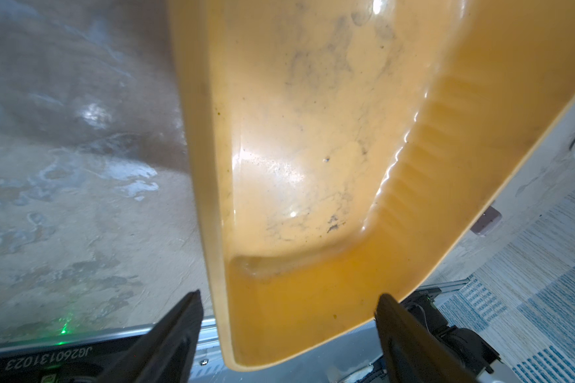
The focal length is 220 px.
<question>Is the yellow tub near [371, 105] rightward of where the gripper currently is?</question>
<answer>yes</answer>
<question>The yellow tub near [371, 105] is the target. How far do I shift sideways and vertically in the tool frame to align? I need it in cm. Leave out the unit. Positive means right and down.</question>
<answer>(4.8, -6.5)</answer>
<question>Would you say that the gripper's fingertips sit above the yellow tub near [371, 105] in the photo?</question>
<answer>no</answer>
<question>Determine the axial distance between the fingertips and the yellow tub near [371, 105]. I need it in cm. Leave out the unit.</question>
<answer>8.0</answer>
